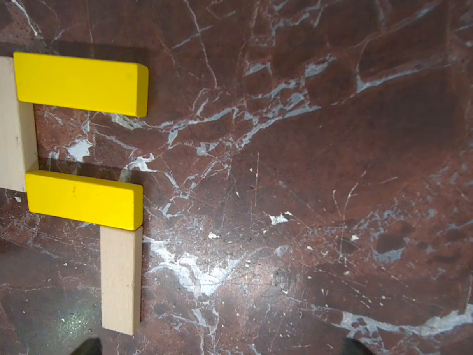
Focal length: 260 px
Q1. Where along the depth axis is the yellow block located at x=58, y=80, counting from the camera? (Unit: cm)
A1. Somewhere near 17.5 centimeters.

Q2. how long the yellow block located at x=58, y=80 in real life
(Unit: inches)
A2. About 3.7 inches, I think.

